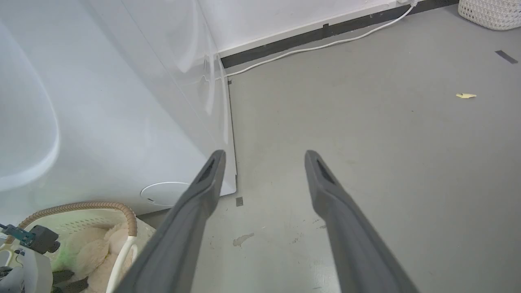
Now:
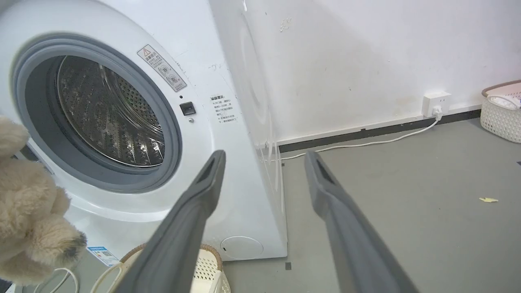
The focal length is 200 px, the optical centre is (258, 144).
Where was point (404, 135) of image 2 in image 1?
[372, 29]
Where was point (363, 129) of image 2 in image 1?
[325, 25]
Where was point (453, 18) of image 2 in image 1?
out of view
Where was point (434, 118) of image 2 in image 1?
[408, 4]
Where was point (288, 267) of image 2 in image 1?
[239, 203]
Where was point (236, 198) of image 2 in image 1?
[124, 130]
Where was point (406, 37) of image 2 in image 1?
out of view
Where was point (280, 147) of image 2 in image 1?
[222, 60]
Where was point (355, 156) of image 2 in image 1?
[316, 61]
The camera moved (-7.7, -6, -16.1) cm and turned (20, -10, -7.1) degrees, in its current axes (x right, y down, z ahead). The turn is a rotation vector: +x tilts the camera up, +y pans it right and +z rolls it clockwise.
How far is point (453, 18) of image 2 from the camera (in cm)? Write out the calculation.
Same point in image 1: out of view, so can't triangulate
Estimated depth ≈ 66.8 cm
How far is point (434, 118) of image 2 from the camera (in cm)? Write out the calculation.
Same point in image 1: (408, 4)
Lens distortion: too large to triangulate
Estimated depth ≈ 83.2 cm
